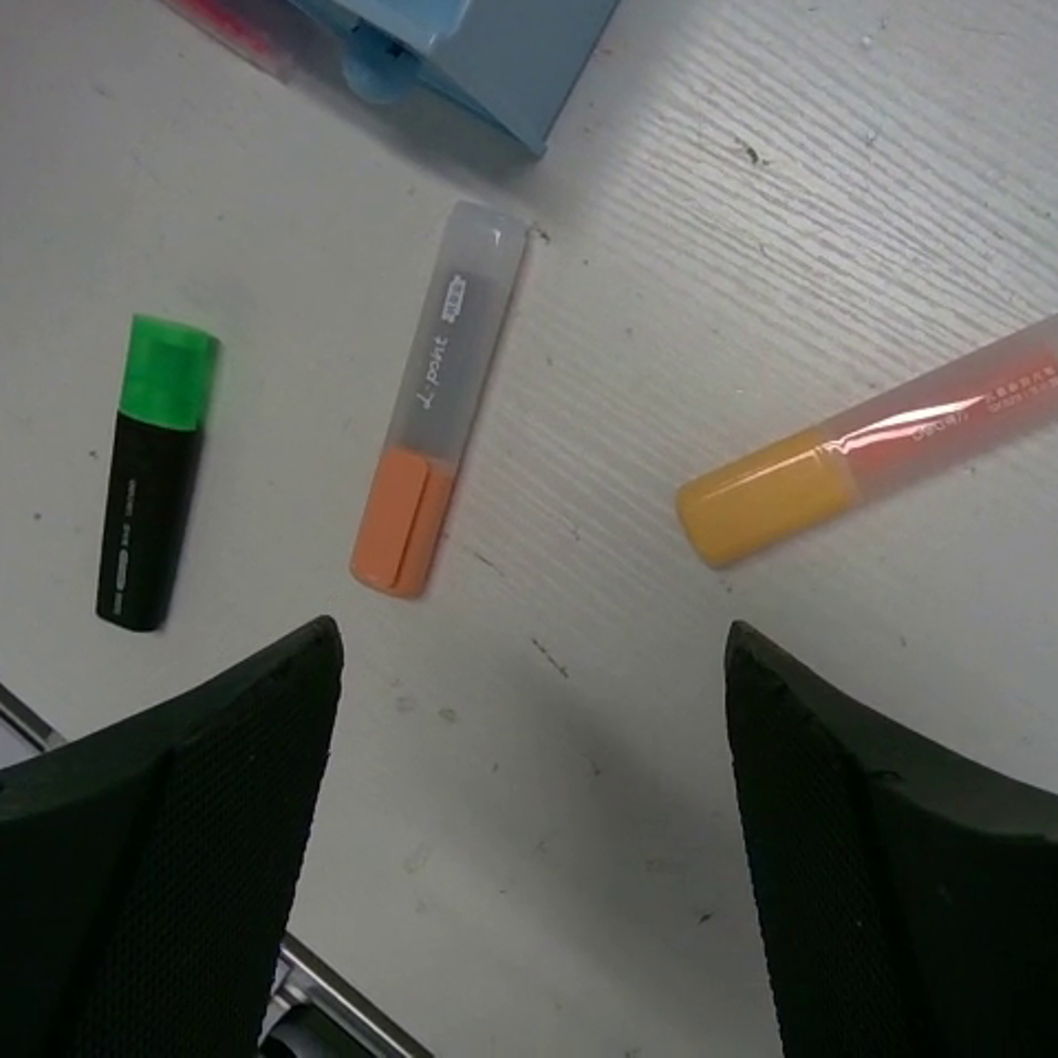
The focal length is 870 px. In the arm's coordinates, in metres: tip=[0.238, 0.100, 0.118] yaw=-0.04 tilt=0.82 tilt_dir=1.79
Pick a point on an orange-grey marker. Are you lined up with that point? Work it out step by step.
Orange-grey marker: at (435, 408)
Spot straight below the gripper: (643, 565)
Error right in the image ≈ -0.060 m
Error up in the image ≈ 0.045 m
Image right, in the arm's axes = (cos(yaw), sin(yaw)) = (cos(-0.04), sin(-0.04)) = (0.999, -0.040)
Image up, in the arm's axes = (-sin(yaw), cos(yaw)) = (0.040, 0.999)
Move = error right * image right + error up * image up = -0.060 * (0.999, -0.040) + 0.045 * (0.040, 0.999) = (-0.058, 0.047) m
Goal = tip + move = (0.238, 0.100) + (-0.058, 0.047) = (0.180, 0.147) m
Length of the move = sqrt((-0.058)^2 + 0.047^2) = 0.075 m
Lined up (within 0.02 m)? 0.075 >= 0.02, so no
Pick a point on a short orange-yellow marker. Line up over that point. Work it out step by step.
Short orange-yellow marker: at (909, 435)
Spot straight below the gripper: (643, 565)
Error right in the image ≈ 0.070 m
Error up in the image ≈ 0.038 m
Image right, in the arm's axes = (cos(yaw), sin(yaw)) = (cos(-0.04), sin(-0.04)) = (0.999, -0.040)
Image up, in the arm's axes = (-sin(yaw), cos(yaw)) = (0.040, 0.999)
Move = error right * image right + error up * image up = 0.070 * (0.999, -0.040) + 0.038 * (0.040, 0.999) = (0.071, 0.035) m
Goal = tip + move = (0.238, 0.100) + (0.071, 0.035) = (0.309, 0.135) m
Length of the move = sqrt(0.071^2 + 0.035^2) = 0.079 m
Already lined up (within 0.02 m)? 0.079 >= 0.02, so no
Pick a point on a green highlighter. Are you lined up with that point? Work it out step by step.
Green highlighter: at (150, 474)
Spot straight below the gripper: (643, 565)
Error right in the image ≈ -0.160 m
Error up in the image ≈ 0.024 m
Image right, in the arm's axes = (cos(yaw), sin(yaw)) = (cos(-0.04), sin(-0.04)) = (0.999, -0.040)
Image up, in the arm's axes = (-sin(yaw), cos(yaw)) = (0.040, 0.999)
Move = error right * image right + error up * image up = -0.160 * (0.999, -0.040) + 0.024 * (0.040, 0.999) = (-0.159, 0.030) m
Goal = tip + move = (0.238, 0.100) + (-0.159, 0.030) = (0.079, 0.130) m
Length of the move = sqrt((-0.159)^2 + 0.030^2) = 0.162 m
Lined up (within 0.02 m)? 0.162 >= 0.02, so no
